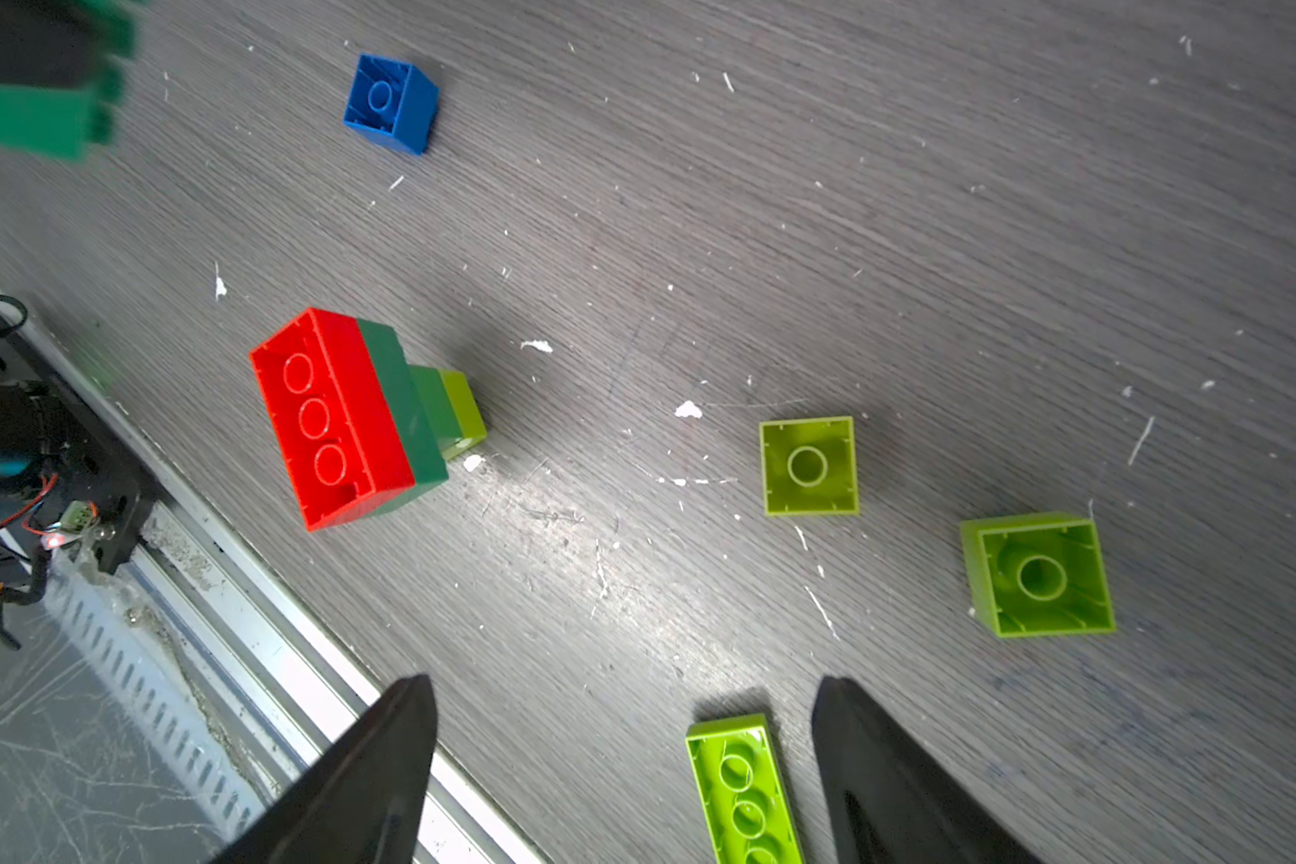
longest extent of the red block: 6.7 centimeters
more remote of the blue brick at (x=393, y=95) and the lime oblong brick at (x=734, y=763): The blue brick
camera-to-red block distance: 17.5 centimeters
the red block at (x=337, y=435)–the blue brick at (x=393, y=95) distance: 15.5 centimeters
